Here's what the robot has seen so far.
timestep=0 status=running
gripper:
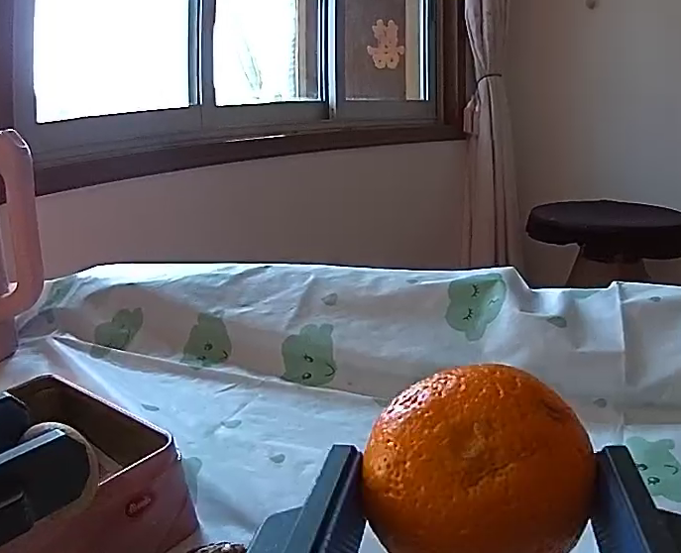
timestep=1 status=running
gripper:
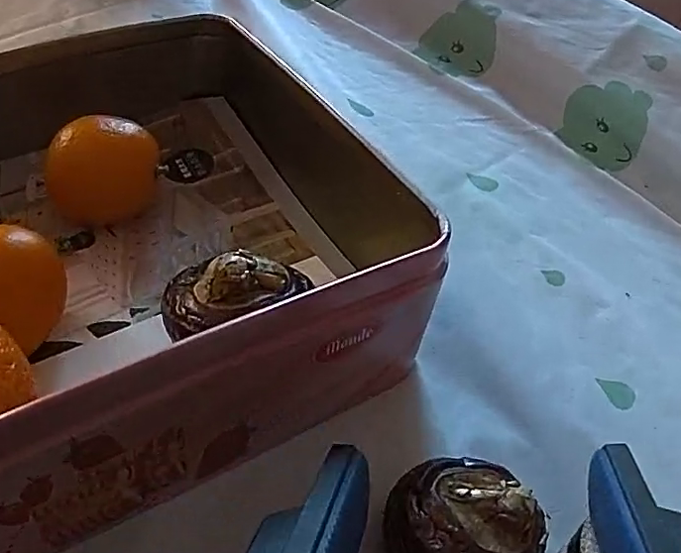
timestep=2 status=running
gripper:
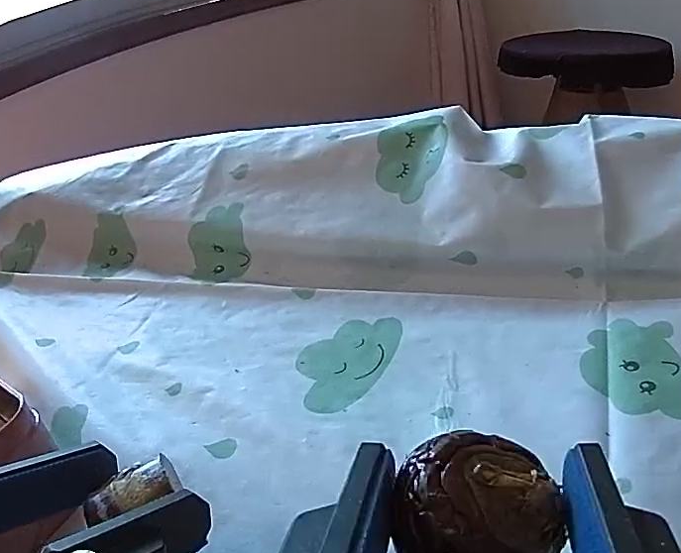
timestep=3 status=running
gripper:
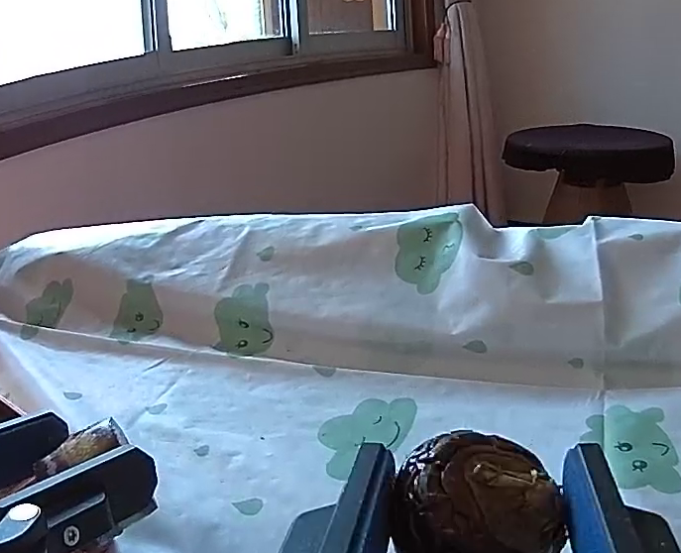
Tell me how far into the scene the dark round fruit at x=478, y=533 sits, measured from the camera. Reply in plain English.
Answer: The depth is 0.10 m.
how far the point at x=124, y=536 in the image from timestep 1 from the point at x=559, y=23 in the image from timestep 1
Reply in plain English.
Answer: 0.30 m or so.
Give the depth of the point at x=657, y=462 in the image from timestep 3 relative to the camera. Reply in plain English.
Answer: I'd say 0.23 m.
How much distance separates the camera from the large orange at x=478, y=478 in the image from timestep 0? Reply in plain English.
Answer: It's about 0.10 m away.
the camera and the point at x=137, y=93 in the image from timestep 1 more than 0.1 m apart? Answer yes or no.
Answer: yes
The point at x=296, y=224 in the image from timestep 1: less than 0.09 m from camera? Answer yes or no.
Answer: no
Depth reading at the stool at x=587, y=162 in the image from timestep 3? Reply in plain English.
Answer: Roughly 1.80 m.
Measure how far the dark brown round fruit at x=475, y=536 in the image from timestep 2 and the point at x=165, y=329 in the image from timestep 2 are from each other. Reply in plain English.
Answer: Roughly 0.25 m.
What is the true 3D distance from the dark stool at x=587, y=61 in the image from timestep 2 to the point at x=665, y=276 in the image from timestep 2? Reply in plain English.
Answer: About 1.68 m, straight-line.
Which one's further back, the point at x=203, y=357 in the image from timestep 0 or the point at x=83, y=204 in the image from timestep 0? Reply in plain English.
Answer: The point at x=83, y=204 in the image from timestep 0, I'd say.
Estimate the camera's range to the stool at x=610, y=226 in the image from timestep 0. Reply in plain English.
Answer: Estimated at 1.84 m.
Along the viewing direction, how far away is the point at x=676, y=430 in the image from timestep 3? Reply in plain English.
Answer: Looks like 0.24 m.
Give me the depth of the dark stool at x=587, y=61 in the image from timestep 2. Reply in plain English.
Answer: It's 1.69 m away.
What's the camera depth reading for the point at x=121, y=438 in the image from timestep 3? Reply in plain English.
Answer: Roughly 0.17 m.
